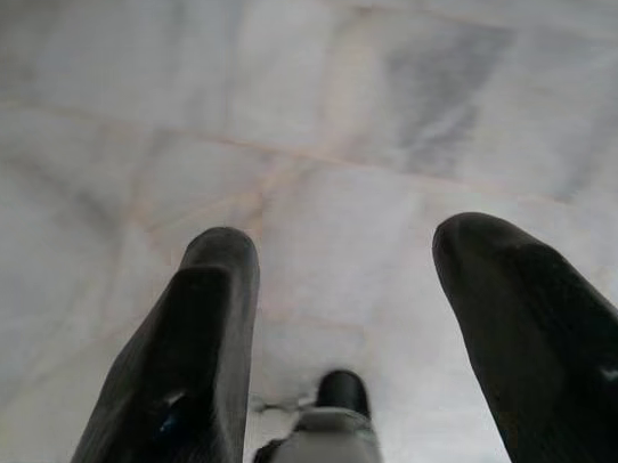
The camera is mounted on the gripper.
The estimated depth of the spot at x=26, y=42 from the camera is 81 cm.
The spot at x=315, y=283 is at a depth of 62 cm.
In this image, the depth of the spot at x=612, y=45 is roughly 76 cm.
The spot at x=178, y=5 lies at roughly 80 cm from the camera.
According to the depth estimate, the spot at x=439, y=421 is 56 cm from the camera.
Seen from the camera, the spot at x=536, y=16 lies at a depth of 77 cm.
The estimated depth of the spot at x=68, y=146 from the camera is 77 cm.
